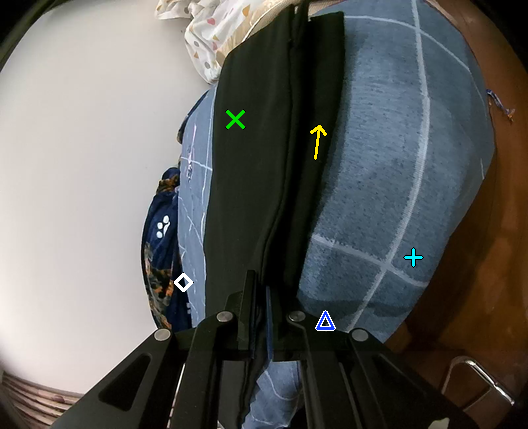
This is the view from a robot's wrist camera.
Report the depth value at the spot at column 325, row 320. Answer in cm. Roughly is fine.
10 cm.
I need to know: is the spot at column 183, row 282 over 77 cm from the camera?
Nope.
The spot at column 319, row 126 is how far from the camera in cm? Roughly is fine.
8 cm.
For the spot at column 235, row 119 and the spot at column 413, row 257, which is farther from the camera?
The spot at column 235, row 119.
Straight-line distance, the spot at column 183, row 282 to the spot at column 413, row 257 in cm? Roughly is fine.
65 cm.
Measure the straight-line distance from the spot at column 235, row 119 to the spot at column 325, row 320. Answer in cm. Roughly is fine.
14 cm.
